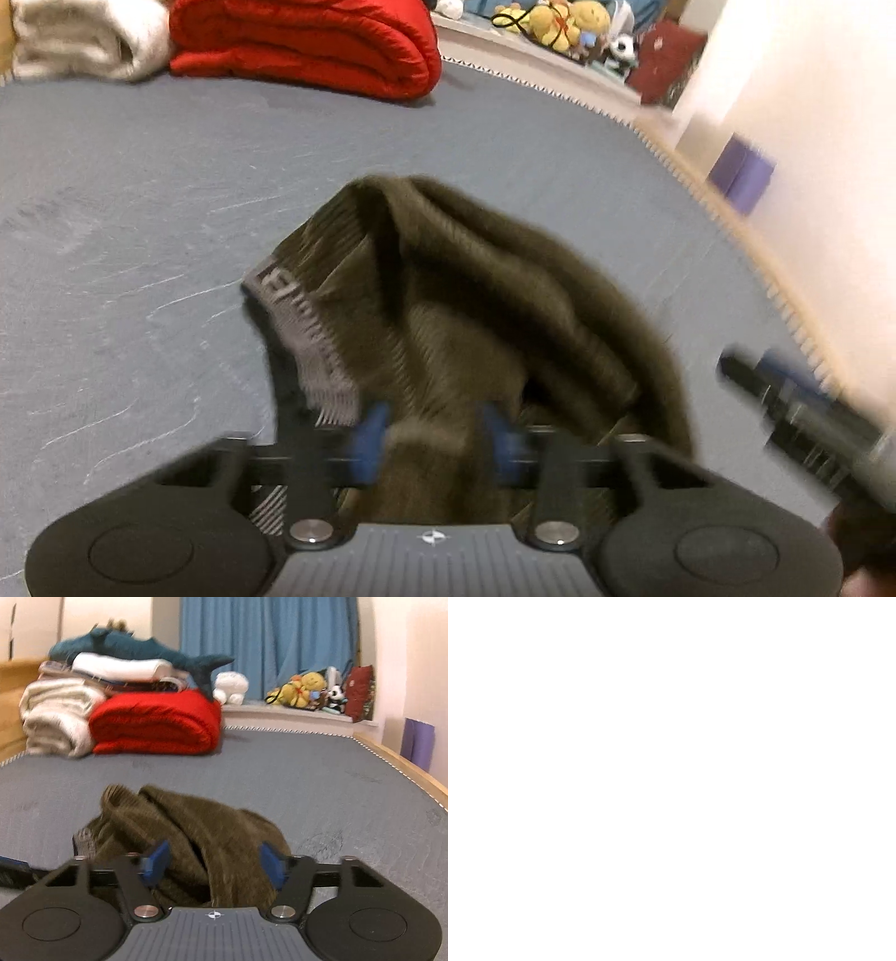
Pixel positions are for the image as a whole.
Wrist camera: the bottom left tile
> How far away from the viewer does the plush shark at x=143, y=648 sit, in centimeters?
The depth is 102.2 cm.
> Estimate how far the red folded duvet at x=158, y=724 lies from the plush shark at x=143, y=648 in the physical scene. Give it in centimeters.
Roughly 47.5 cm in a straight line.
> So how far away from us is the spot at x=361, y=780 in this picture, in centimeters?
Approximately 81.2 cm.
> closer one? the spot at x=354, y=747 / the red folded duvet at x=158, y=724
The nearer one is the red folded duvet at x=158, y=724.
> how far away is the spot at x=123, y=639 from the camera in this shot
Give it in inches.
It's 40.3 in away.
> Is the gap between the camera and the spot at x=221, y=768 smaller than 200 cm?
yes
